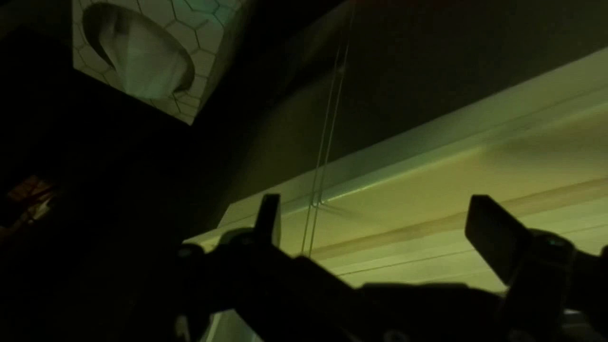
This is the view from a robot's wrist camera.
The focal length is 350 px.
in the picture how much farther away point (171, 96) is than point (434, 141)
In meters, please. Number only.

0.067

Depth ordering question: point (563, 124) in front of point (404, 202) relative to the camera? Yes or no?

yes

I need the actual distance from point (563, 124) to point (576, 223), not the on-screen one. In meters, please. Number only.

0.075

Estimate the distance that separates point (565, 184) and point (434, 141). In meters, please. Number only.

0.081

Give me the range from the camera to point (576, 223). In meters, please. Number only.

0.223

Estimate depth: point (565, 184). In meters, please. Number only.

0.217

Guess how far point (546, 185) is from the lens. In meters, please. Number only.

0.219

